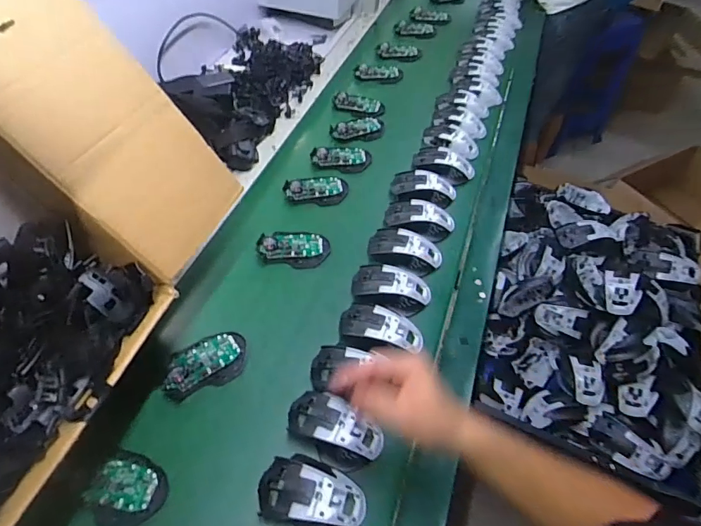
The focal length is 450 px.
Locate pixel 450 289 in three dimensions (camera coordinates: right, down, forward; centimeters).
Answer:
(15.6, 4.1, 69.8)

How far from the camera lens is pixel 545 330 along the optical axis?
2.696 feet

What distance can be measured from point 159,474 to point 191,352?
5.95 inches

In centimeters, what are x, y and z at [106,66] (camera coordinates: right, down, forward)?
(-27.3, -21.9, 49.9)

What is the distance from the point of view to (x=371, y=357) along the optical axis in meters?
0.58

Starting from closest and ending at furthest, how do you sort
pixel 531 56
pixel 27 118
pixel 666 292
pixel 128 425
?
pixel 27 118 → pixel 128 425 → pixel 666 292 → pixel 531 56

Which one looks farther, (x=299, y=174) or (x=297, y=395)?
(x=299, y=174)

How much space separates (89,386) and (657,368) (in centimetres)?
82.3

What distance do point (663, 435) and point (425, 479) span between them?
42.4 centimetres

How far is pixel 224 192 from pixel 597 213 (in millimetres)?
811

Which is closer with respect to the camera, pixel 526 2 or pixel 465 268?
pixel 465 268

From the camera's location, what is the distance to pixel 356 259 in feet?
2.38

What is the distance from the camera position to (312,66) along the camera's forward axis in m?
1.09

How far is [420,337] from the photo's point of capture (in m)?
0.62

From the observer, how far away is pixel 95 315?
49.8 centimetres

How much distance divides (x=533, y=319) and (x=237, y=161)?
62.8 cm

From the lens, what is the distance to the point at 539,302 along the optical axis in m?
0.85

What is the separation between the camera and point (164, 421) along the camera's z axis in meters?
0.55

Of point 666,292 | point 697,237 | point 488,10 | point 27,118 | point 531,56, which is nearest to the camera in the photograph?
point 27,118

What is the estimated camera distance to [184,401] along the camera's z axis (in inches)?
22.37

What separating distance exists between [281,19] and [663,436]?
4.155ft

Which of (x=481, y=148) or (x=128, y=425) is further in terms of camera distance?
(x=481, y=148)

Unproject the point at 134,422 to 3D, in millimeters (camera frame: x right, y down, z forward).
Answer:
(-264, 195, 547)
